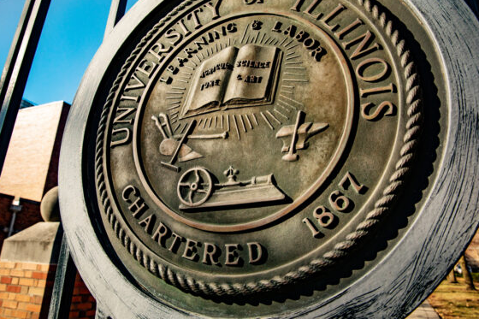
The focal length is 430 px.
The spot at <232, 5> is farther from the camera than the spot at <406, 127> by 22 cm.
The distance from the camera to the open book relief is 73 cm.
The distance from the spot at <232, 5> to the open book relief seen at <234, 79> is 17 cm.
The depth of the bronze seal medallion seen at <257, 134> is 68 cm.
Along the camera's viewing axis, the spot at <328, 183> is 61 cm out.
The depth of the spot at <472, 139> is 56 cm.
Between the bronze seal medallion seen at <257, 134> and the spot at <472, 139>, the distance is 30 cm.
